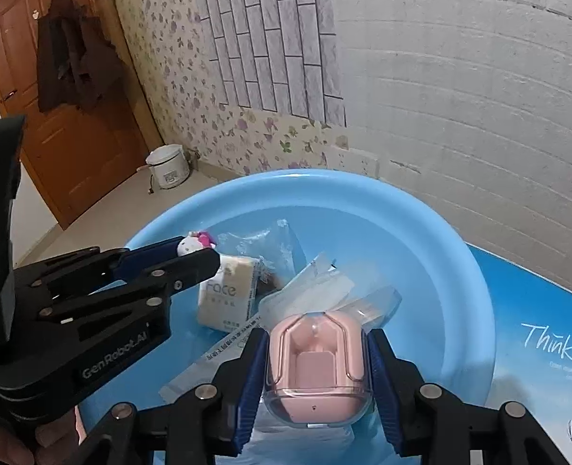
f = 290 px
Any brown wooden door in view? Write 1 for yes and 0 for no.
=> 1
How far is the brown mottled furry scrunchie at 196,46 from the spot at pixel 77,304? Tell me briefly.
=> I don't see a brown mottled furry scrunchie.
